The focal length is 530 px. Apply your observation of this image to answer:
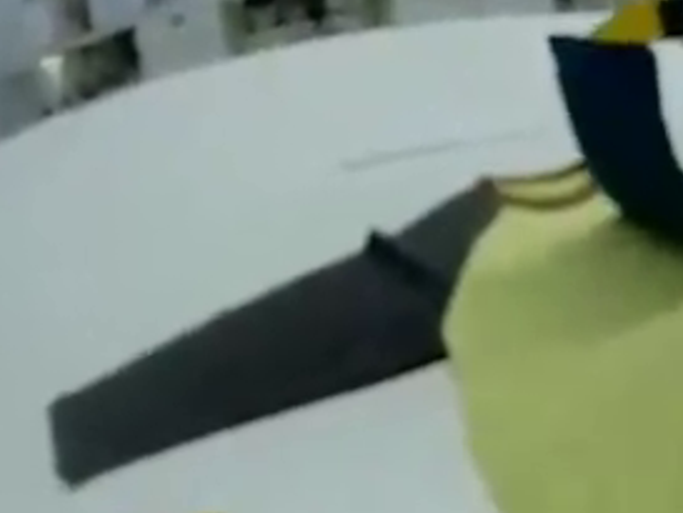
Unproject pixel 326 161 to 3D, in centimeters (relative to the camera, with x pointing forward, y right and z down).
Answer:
(61.0, -2.1, -10.8)

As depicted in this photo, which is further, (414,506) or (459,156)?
(459,156)

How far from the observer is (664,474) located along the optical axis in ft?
0.79

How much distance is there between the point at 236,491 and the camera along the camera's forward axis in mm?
301

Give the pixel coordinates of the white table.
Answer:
(11, 294)

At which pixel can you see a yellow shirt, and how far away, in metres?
(671, 404), 0.274 metres

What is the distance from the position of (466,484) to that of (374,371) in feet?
0.34

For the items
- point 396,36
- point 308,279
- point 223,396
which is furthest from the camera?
point 396,36

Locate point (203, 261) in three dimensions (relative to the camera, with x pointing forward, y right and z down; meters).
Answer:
(0.495, -0.133, 0.003)

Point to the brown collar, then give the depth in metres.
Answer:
(546, 183), 0.495 metres

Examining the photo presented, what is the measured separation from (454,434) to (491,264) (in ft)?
0.53

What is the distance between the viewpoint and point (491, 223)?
1.500 ft

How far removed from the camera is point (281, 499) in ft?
0.95

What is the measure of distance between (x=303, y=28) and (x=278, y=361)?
13.799 ft

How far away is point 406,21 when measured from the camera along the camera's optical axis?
2.28 meters

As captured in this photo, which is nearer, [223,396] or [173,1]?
[223,396]

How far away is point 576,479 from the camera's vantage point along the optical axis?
0.26m

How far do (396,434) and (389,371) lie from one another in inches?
1.97

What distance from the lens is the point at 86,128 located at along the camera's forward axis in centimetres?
93.3

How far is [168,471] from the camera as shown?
32.0cm
